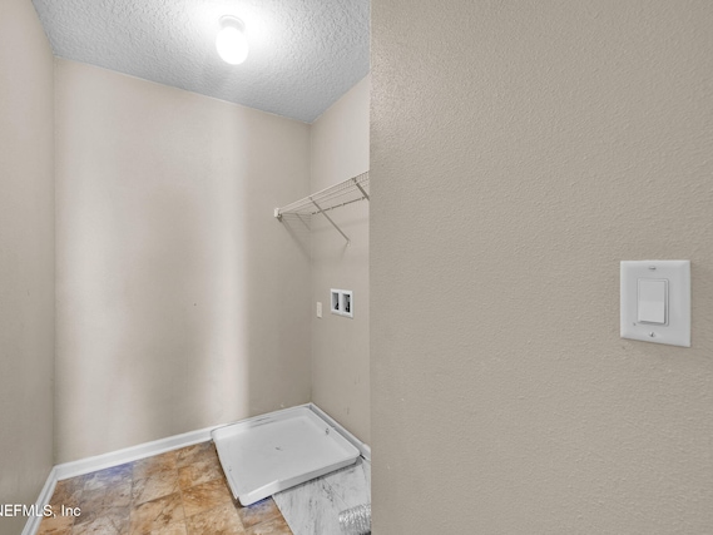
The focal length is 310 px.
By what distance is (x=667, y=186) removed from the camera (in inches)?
15.4

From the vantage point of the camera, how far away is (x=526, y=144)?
0.52 metres

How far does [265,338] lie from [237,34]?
1723 mm

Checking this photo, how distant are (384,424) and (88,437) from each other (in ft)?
5.83

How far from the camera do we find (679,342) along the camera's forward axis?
382 millimetres

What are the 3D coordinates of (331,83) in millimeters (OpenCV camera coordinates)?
(-155, -1091, 1823)

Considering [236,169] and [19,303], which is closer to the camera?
[19,303]

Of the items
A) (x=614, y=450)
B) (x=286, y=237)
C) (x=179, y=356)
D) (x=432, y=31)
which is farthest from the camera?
(x=286, y=237)

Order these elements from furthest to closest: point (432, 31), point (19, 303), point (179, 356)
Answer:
point (179, 356), point (19, 303), point (432, 31)

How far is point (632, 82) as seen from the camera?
1.37 feet

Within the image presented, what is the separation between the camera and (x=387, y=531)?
0.78m

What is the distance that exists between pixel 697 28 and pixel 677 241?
0.24 metres

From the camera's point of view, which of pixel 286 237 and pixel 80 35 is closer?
pixel 80 35

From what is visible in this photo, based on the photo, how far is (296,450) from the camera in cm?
178

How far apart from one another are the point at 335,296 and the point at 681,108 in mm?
1778

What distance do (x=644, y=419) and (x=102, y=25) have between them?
2170 mm

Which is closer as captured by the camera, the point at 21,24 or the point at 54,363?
the point at 21,24

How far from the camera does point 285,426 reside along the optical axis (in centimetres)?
205

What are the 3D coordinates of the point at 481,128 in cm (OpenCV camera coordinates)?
(23, -26, 58)

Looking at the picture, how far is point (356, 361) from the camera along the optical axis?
6.05 ft

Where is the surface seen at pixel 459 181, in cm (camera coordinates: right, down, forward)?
(20, -17, 62)

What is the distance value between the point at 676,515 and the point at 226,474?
171 cm

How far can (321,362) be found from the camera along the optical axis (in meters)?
2.19
